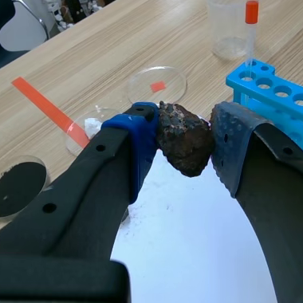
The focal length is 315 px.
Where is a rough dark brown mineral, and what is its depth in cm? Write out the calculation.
Position in the image: (183, 139)
Endpoints: (158, 125), (209, 157)
Size in pixels = sqrt((209 - 158)^2 + (157 - 125)^2) = 60 px
Real size ≈ 2.8 cm
Distance from the camera = focal length * real size / size in pixels = 315 * 2.8 / 60 = 14.7 cm
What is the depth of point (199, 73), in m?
0.490
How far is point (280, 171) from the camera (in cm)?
9.7
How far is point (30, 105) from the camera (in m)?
0.509
